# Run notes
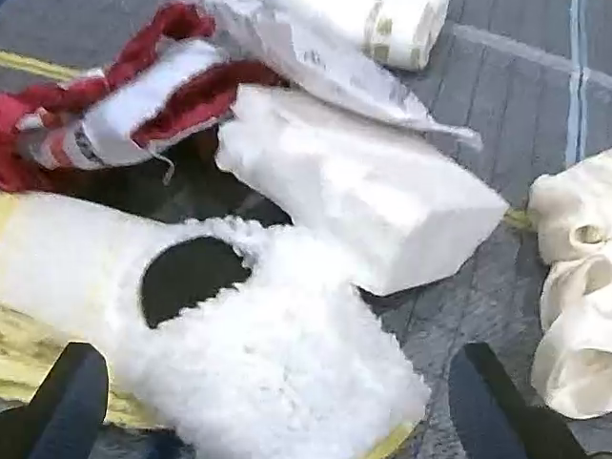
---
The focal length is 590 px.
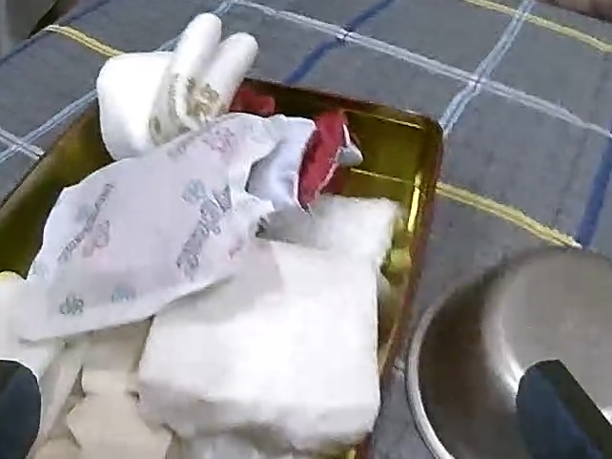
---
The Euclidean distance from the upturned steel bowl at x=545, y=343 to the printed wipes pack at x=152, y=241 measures 0.145 m.
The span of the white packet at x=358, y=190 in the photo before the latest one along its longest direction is 0.086 m.
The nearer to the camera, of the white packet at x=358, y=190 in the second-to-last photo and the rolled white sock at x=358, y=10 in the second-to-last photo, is the white packet.
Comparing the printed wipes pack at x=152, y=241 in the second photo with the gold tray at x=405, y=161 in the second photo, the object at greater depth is the gold tray.
